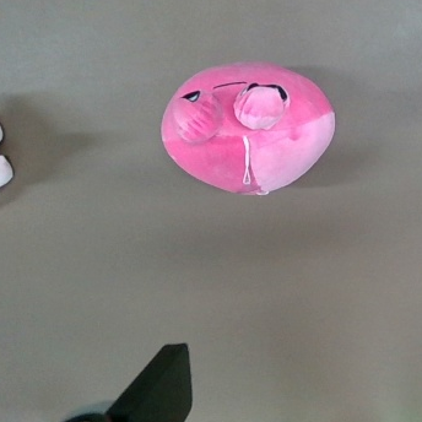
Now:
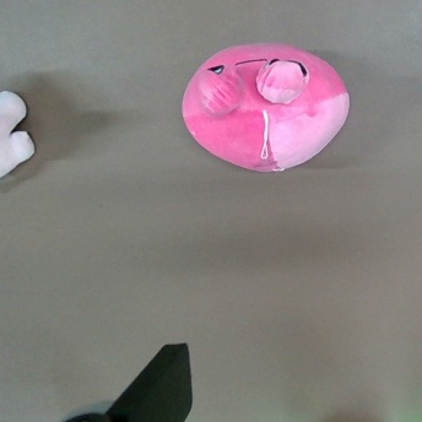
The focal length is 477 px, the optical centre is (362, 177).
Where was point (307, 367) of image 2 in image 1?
[300, 388]
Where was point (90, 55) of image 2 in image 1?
[67, 76]
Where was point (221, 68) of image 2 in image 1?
[197, 94]
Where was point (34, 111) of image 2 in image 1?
[11, 133]
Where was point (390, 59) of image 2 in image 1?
[377, 73]
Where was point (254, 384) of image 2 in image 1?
[247, 406]
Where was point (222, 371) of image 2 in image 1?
[214, 393]
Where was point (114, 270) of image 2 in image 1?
[100, 294]
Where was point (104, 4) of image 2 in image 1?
[80, 22]
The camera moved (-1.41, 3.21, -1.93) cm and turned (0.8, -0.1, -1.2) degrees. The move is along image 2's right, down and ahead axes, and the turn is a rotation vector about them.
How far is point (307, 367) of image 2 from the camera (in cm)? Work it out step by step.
Match in image 1: (300, 388)
Lens distortion: small
Without the rotation = (300, 388) rotated by (-0.8, 0.1, 1.2) degrees = (296, 395)
Parallax in y = 395 - 367 = 28 px
Pixels from centre = 395 - 177 = 218 px
Depth = (focal length * move down - pixels from centre * move ahead) / parallax = (477 * 3.21 - 218 * (-1.93)) / 28 = (1531.17 - (-420.74)) / 28 = 1951.91 / 28 = 69.7 cm
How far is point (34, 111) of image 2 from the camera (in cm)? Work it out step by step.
Match in image 1: (11, 133)
Lens distortion: too large to triangulate
Depth by eye ~ 64.6 cm
